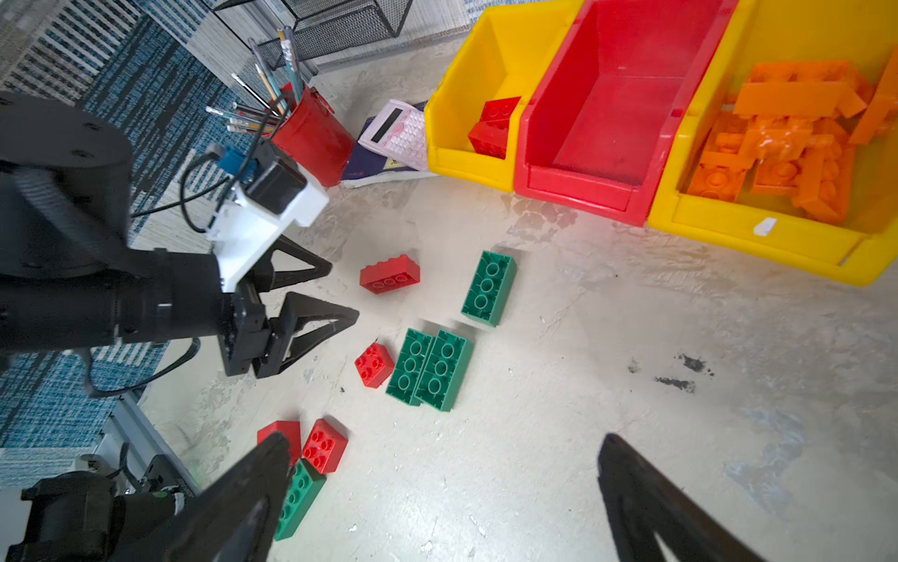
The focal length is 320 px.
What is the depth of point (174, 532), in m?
0.06
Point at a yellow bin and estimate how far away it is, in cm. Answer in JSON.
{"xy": [778, 30], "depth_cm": 24.0}
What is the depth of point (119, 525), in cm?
33.7
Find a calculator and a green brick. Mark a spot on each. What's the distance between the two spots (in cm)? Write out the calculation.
Calculator: pixel (394, 135), depth ~ 44.9 cm
Green brick: pixel (491, 285), depth ~ 31.4 cm
Difference in the image plane ~ 22.8 cm
Depth difference = 44.9 - 31.4 = 13.5 cm
Distance = sqrt(difference in the image plane**2 + depth difference**2) = sqrt(22.8**2 + 13.5**2) = 26.5 cm
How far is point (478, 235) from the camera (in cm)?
35.6
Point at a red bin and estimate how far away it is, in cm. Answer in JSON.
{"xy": [313, 137], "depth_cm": 45.5}
